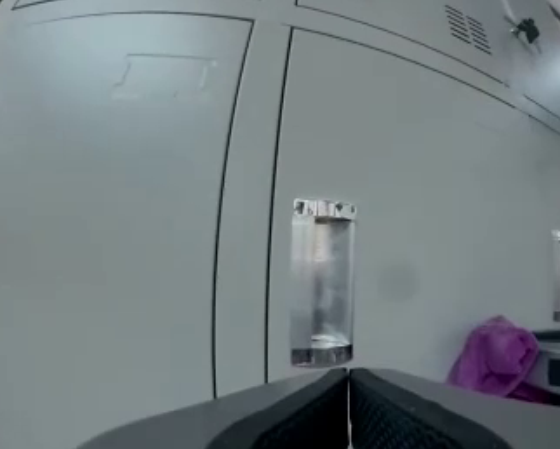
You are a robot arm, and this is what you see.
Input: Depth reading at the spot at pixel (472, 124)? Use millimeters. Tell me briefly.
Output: Close to 200 mm.
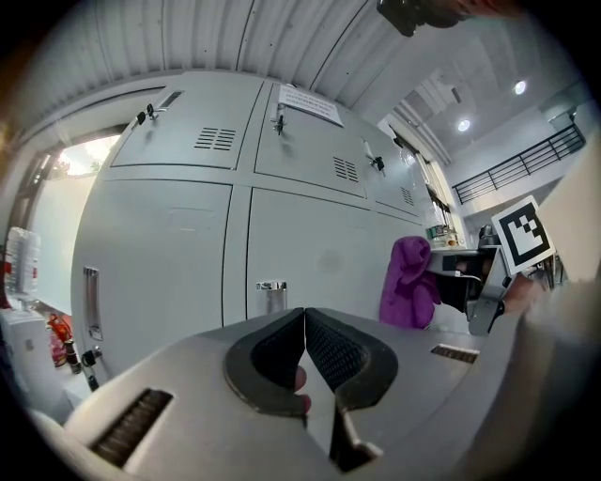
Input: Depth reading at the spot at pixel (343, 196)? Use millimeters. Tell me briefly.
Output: Close to 286 mm.
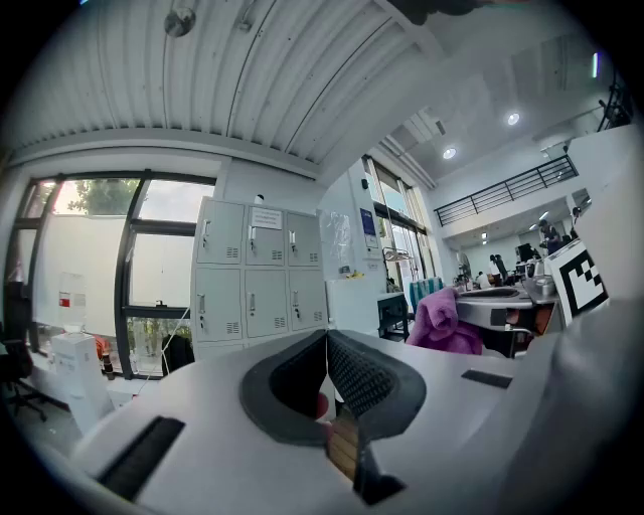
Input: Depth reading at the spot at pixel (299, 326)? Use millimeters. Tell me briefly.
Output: Close to 981 mm.
